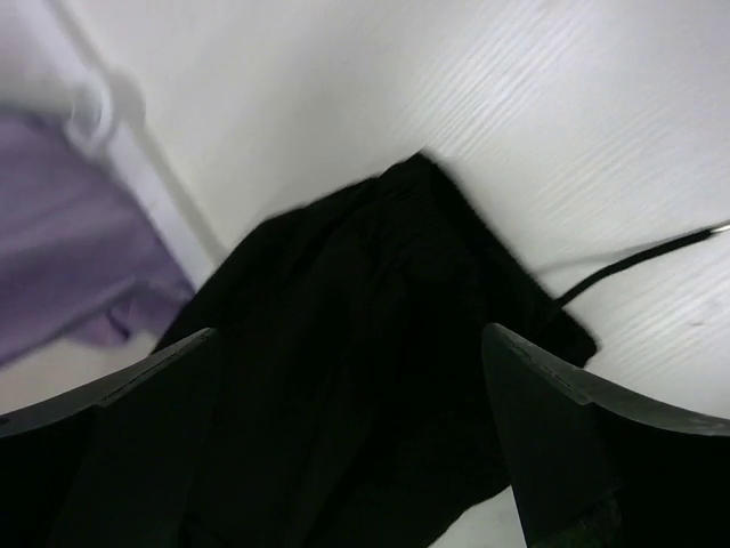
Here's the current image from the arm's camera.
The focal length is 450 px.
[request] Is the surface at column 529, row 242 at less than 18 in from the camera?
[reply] yes
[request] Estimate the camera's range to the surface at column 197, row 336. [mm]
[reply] 132 mm
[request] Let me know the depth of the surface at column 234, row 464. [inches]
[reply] 12.9 in
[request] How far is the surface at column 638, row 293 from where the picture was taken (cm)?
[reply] 24.4 cm
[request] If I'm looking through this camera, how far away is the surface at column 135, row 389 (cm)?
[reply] 9.1 cm
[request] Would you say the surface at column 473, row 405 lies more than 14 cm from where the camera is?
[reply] yes
